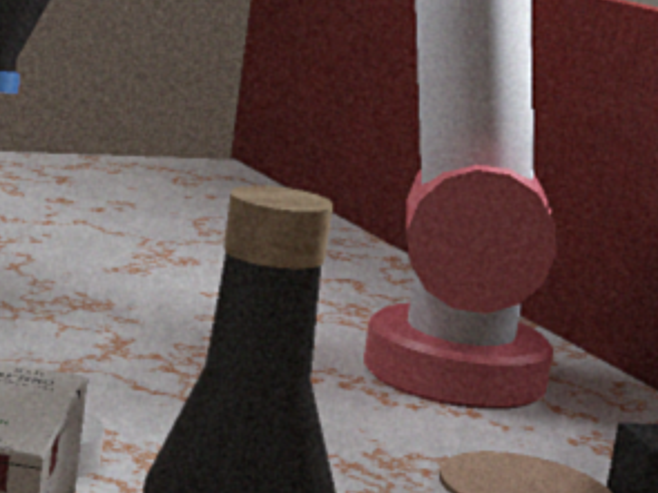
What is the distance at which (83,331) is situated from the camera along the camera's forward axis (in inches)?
43.01

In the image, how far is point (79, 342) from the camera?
3.505 feet

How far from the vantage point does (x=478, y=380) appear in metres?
1.050

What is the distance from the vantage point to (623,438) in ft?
3.082
